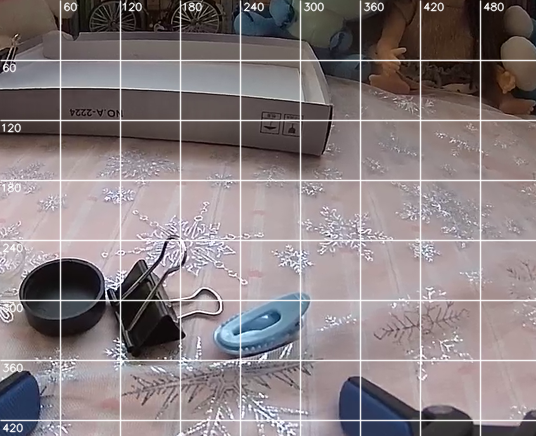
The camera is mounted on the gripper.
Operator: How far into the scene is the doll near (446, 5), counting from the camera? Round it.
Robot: 44 cm
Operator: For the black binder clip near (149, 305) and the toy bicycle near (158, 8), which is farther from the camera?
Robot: the toy bicycle
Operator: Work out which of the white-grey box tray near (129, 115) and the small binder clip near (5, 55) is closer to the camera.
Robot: the white-grey box tray
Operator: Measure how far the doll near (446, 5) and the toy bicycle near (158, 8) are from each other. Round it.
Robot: 34 cm
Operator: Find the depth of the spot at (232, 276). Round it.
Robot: 19 cm
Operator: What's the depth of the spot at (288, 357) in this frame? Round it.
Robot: 15 cm
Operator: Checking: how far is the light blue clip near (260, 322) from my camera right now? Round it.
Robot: 16 cm
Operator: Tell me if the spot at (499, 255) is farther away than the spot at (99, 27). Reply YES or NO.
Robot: NO
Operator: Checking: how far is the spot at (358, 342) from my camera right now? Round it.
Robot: 16 cm
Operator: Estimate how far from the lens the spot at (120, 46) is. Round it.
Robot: 46 cm
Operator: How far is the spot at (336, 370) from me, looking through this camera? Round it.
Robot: 15 cm
